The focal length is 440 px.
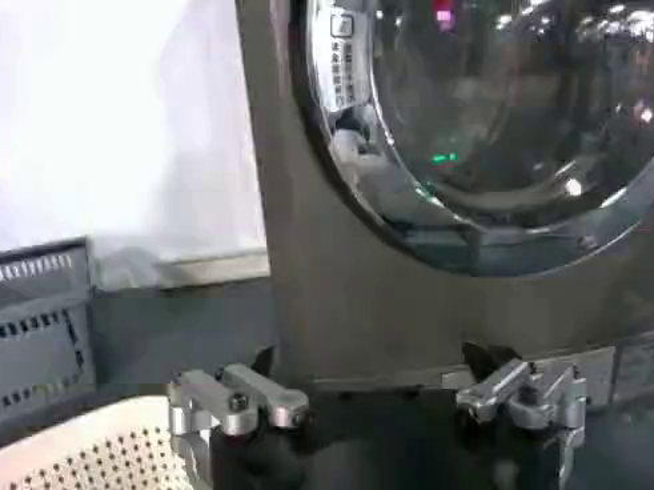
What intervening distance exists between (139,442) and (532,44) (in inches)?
28.13

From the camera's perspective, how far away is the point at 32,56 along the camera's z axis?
123.4 cm

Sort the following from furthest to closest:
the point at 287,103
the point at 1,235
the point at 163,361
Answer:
the point at 1,235 > the point at 163,361 > the point at 287,103

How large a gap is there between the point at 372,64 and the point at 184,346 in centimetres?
82.8

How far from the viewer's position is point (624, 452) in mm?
607

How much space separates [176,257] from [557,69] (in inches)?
46.19

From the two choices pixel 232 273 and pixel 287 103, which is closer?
pixel 287 103

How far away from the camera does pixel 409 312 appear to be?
617mm

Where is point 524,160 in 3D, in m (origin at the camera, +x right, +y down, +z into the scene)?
(0.289, -0.124, 0.629)

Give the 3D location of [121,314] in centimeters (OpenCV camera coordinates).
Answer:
(-57.4, 19.6, 126.3)

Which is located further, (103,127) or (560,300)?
(103,127)

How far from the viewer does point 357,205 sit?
1.797 feet

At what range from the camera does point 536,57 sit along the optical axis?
0.598 metres

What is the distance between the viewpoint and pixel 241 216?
1.383 meters

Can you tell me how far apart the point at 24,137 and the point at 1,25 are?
0.285m

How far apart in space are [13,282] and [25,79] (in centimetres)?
56.3

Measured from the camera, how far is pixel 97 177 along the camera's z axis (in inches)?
52.64

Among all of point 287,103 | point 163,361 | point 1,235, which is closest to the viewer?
point 287,103

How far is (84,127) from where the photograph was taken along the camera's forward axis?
1292 mm

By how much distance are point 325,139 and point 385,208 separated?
11.3 centimetres

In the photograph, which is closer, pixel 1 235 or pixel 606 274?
pixel 606 274

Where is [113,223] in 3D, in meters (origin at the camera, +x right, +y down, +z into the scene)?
(-0.648, -0.067, 1.378)

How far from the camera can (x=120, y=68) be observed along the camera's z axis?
1.250m
